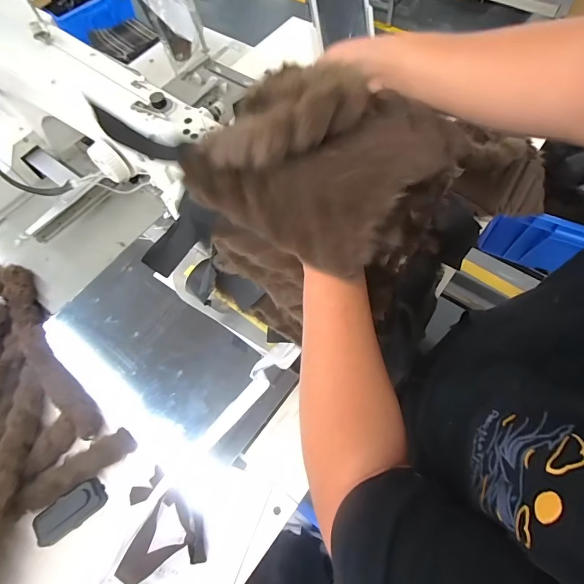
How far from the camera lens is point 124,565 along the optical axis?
525 mm

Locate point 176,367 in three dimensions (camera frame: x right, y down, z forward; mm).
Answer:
(-205, 134, 655)

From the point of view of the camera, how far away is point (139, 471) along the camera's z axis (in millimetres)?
595

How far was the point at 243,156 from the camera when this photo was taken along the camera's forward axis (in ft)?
1.284

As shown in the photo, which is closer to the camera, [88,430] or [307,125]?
[307,125]

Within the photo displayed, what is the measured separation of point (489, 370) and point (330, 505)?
0.568 ft

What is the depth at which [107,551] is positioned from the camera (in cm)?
55.0

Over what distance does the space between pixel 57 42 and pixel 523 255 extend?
3.645ft

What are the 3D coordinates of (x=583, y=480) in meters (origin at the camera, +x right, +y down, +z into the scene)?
(0.137, 0.089, 0.174)

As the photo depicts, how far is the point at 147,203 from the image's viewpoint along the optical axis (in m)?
0.831

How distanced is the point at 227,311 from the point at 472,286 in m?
1.241

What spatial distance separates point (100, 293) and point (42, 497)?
352 millimetres

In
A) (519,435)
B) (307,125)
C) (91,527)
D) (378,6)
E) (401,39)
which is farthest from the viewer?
(378,6)

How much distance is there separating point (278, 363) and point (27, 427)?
16.68 inches

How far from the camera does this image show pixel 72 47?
2.162 feet

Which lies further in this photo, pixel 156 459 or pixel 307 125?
pixel 156 459

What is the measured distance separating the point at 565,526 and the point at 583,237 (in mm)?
832

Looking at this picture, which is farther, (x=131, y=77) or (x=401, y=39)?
(x=131, y=77)

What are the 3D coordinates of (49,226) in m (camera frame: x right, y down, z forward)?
(-0.488, -0.133, 0.745)

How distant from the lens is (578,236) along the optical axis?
797 millimetres

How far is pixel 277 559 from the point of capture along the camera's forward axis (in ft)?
2.536

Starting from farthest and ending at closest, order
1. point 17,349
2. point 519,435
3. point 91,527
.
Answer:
point 17,349 > point 91,527 > point 519,435

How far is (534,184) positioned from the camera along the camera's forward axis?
30.85 inches
